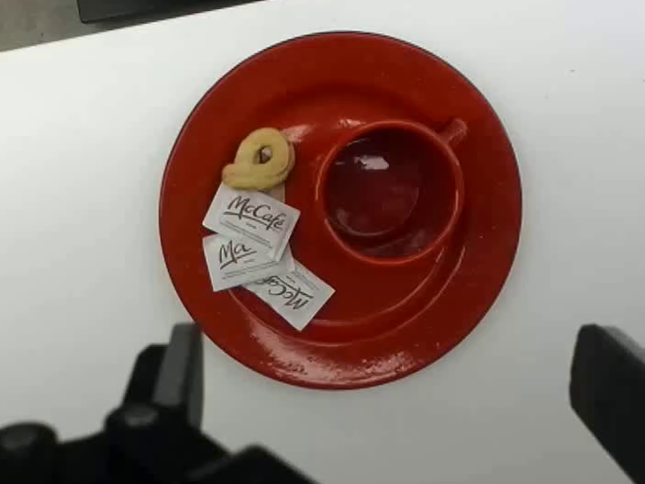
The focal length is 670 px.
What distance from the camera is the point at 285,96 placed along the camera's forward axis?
48.6cm

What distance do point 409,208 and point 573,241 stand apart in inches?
5.20

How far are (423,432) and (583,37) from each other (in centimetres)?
32.0

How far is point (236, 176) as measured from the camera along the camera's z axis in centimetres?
48.7

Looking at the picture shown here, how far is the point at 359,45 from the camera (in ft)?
1.564

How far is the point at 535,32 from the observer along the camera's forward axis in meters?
0.510

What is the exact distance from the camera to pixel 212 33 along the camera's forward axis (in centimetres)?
49.4

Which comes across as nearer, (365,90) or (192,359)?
(192,359)

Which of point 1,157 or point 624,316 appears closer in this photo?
point 1,157

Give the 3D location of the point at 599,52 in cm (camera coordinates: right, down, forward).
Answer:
(19.8, -13.6, 51.5)

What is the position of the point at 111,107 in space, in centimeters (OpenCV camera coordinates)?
(-15.8, -10.0, 49.8)

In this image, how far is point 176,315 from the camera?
52.4 centimetres

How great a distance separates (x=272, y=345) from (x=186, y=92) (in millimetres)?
201

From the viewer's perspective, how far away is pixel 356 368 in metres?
0.515

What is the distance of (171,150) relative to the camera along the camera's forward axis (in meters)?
0.505

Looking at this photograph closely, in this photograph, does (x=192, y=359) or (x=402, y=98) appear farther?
(x=402, y=98)

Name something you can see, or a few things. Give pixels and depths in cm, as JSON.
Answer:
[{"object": "golden biscuit", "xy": [244, 174], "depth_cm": 48.7}, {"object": "plate", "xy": [477, 293], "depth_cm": 51.4}, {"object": "cup", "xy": [390, 185], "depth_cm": 50.5}]

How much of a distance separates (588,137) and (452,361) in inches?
7.70
